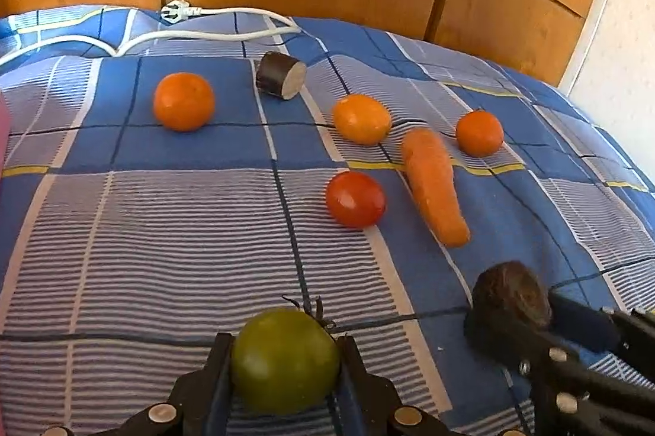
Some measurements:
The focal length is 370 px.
### Looking through the camera, how would the blue checked cloth at (180, 240) have to move, left/right, up/down and forward/back, to end up at the carrot at (434, 187)?
a: 5.1 in to the right, 1.2 in up, 1.0 in forward
b: 5.1 in to the left, 1.2 in up, 1.0 in forward
c: 5.1 in to the right, 1.2 in down, 1.0 in forward
d: 5.1 in to the left, 1.2 in down, 1.0 in forward
a

### What 3D move in camera directions (left/right, up/down, forward/back) takes the red tomato at (356, 199) to the position of the beet at (514, 293)?
a: 2.4 in to the left, 1.6 in up, 1.6 in back
b: 2.4 in to the right, 1.6 in down, 1.6 in back
c: 2.4 in to the right, 1.6 in up, 1.6 in back
d: 2.4 in to the left, 1.6 in down, 1.6 in back
b

### If the gripper picked up the green tomato at (286, 358), would it bring it closer to the camera or farther from the camera to place it at the plug at (176, 12)?
a: closer
b: farther
b

### Which way must the green tomato at (286, 358) move to reach the plug at (176, 12), left or right?
a: left
b: right
a

